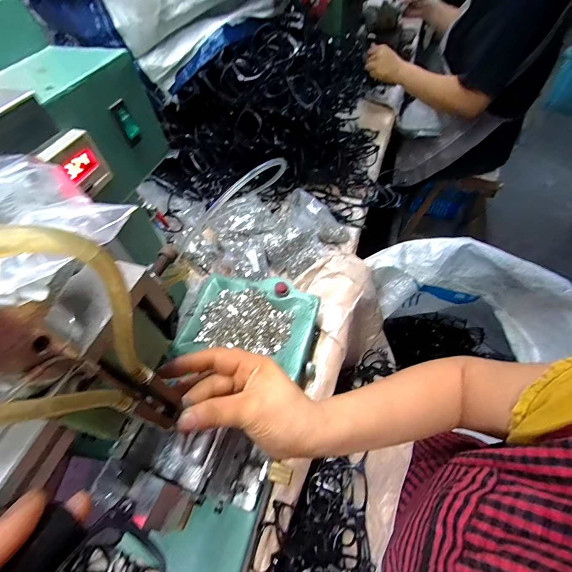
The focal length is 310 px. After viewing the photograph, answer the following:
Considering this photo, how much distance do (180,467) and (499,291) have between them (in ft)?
2.521

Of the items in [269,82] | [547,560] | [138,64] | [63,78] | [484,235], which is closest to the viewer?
[547,560]

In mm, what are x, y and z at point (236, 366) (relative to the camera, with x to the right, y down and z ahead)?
(-43, 71, 268)

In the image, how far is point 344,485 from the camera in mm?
466

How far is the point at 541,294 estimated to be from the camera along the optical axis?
66.6 cm

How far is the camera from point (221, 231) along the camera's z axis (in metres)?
0.611

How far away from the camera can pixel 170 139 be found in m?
0.697

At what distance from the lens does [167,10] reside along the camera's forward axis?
50.9cm

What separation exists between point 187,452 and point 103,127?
0.847 ft

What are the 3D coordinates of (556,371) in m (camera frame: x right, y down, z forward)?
(0.213, 0.068, 0.241)

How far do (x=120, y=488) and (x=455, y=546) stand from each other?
260 mm

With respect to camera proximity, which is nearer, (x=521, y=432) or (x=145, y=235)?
(x=521, y=432)

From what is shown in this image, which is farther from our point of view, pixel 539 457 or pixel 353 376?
pixel 353 376

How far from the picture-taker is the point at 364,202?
76.7 centimetres

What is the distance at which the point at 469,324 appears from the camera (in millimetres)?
1305

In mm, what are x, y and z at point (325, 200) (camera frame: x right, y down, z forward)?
(98, -211, 754)

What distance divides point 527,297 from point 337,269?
1.558 feet

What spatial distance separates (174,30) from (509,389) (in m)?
0.723

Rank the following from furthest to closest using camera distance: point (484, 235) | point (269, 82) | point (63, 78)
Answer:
point (484, 235) > point (269, 82) > point (63, 78)

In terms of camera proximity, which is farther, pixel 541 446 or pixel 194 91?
pixel 194 91

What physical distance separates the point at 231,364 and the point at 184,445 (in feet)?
0.244

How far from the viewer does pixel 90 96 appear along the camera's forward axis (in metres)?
0.207

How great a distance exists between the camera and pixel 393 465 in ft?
1.484
